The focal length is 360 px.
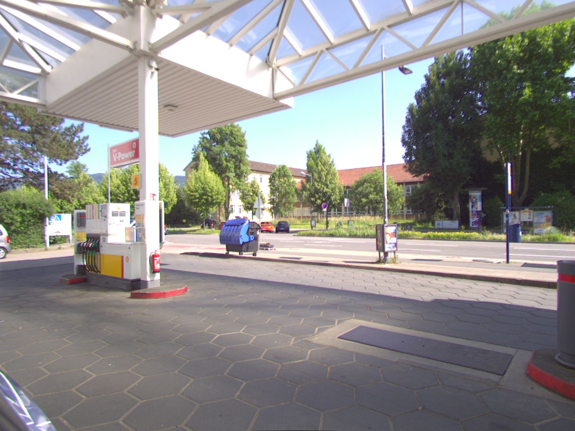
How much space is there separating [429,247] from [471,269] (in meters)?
10.2

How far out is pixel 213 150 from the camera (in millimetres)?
68262

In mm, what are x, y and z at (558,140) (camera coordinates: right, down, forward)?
(24720, -6603, 31864)

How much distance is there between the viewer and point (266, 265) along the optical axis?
11747 millimetres

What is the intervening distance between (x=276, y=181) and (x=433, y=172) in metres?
39.2

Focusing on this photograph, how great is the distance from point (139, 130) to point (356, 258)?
950 centimetres

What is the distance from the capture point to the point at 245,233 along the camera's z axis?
1391 cm

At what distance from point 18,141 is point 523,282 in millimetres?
29561

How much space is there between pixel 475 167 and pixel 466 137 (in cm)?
863

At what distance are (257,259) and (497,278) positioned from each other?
7.79 meters

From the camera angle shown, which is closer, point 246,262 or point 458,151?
point 246,262

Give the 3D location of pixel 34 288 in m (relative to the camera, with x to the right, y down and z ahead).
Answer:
(-6.01, 1.70, 8.74)

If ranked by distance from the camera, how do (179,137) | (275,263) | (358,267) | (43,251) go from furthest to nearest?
(43,251) > (179,137) > (275,263) > (358,267)

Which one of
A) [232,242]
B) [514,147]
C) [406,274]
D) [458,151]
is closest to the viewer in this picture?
[406,274]

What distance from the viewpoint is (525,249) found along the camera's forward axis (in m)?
18.1

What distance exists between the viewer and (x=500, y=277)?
8158 millimetres

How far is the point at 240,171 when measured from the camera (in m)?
69.4

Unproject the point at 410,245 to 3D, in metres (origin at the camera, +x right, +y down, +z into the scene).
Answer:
(7.59, 1.82, 21.90)

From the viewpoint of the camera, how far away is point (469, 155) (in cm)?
3643

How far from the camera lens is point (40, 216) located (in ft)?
68.2

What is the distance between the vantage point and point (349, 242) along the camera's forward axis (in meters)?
25.3

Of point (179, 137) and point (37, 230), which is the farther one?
point (37, 230)

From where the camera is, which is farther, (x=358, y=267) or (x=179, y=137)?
(x=179, y=137)
